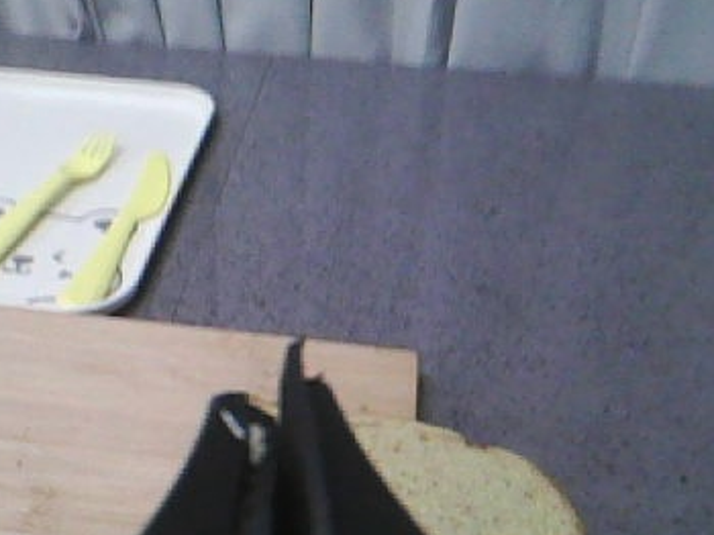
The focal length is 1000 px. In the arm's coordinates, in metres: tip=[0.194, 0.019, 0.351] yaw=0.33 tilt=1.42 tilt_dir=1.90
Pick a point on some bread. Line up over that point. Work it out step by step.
Bread: pixel (486, 505)
Going straight down, the gripper lands: below the picture
Offset right in the picture: about 0.079 m
Offset up in the picture: about 0.185 m
Picture right, in the arm's axes = (cos(yaw), sin(yaw)) = (cos(0.33), sin(0.33)) = (0.946, 0.324)
Picture up, in the arm's axes = (-sin(yaw), cos(yaw)) = (-0.324, 0.946)
Move = offset right * picture right + offset up * picture up = 0.079 * (0.946, 0.324) + 0.185 * (-0.324, 0.946) = (0.015, 0.201) m
Goal = tip + move = (0.194, 0.019) + (0.015, 0.201) = (0.209, 0.220) m
Length of the move = sqrt(0.015^2 + 0.201^2) = 0.202 m
Lined up to begin with (within 0.02 m)? 0.202 >= 0.02, so no
